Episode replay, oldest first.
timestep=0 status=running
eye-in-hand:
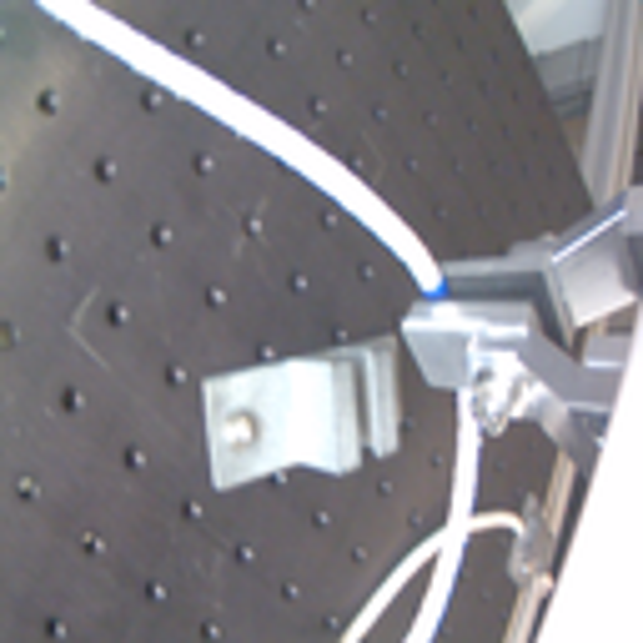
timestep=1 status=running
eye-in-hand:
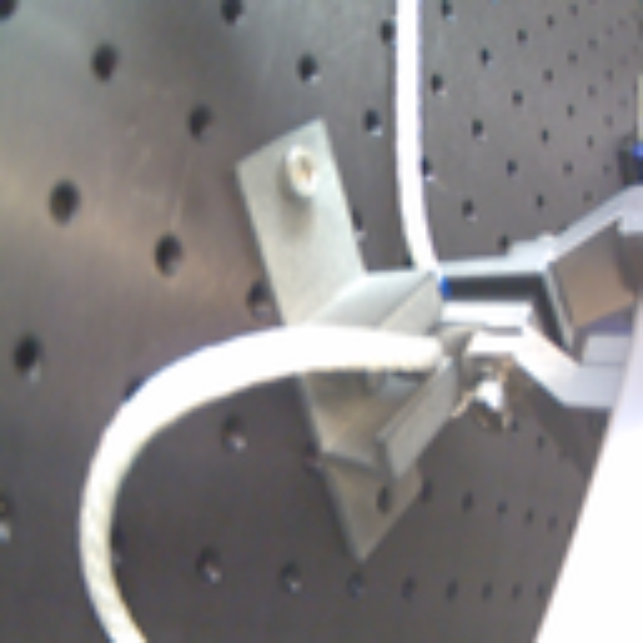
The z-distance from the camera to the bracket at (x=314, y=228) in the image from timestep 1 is 13.4 cm.
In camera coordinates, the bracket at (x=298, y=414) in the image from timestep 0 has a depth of 19.1 cm.
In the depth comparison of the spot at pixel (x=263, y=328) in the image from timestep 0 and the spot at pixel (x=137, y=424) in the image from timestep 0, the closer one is the spot at pixel (x=137, y=424) in the image from timestep 0.
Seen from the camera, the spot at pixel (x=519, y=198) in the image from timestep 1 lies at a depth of 20.1 cm.
